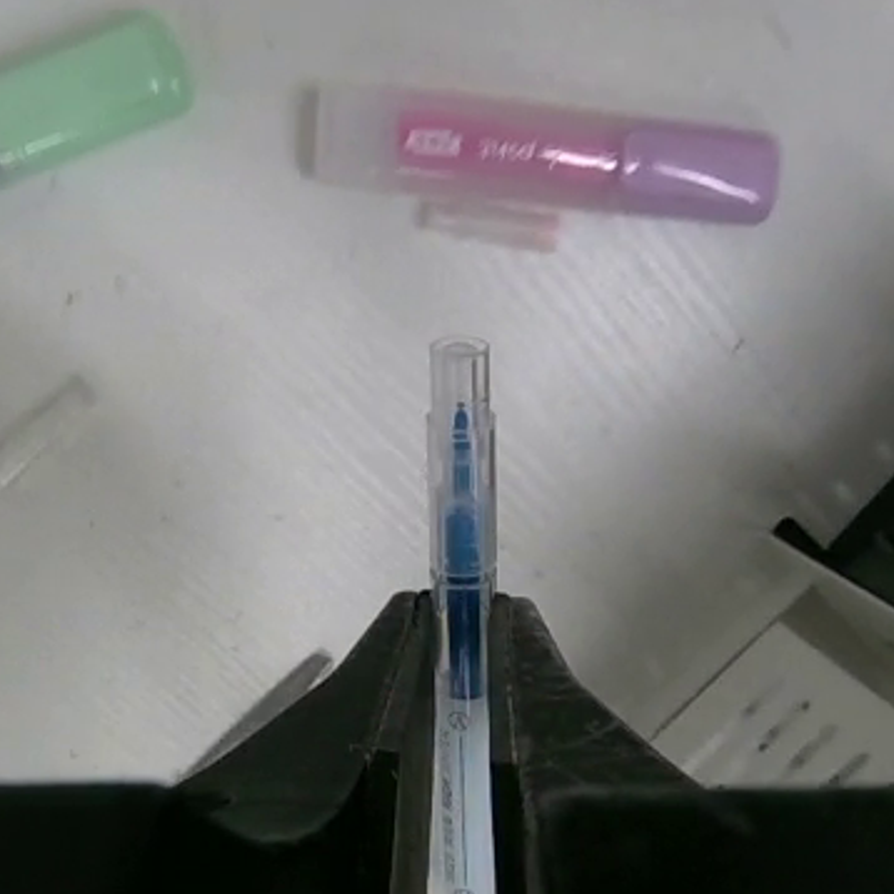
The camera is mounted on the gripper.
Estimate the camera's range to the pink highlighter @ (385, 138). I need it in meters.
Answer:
The depth of the pink highlighter @ (385, 138) is 0.234 m.
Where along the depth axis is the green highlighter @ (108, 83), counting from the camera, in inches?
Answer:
The green highlighter @ (108, 83) lies at roughly 8.3 in from the camera.
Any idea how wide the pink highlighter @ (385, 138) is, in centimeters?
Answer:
Width-wise, the pink highlighter @ (385, 138) comes in at 2.2 cm.
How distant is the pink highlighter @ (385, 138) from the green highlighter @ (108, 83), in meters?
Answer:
Measured point to point, the green highlighter @ (108, 83) and the pink highlighter @ (385, 138) are 0.062 m apart.
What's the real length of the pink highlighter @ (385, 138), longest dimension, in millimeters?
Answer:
From one end to the other, the pink highlighter @ (385, 138) is roughly 116 mm.
